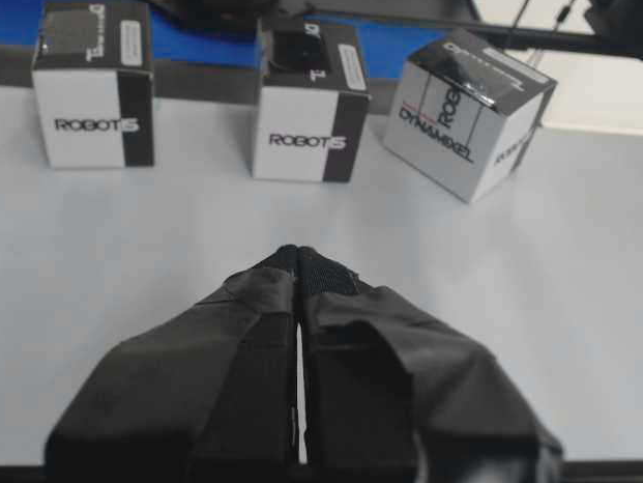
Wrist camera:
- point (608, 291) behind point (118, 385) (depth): 230 mm.
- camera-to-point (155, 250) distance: 281 mm.
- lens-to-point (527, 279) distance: 301 mm.
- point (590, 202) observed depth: 347 mm.
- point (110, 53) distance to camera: 280 mm.
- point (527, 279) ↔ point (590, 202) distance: 76 mm.
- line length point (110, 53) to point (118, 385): 238 mm.
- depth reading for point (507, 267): 304 mm.
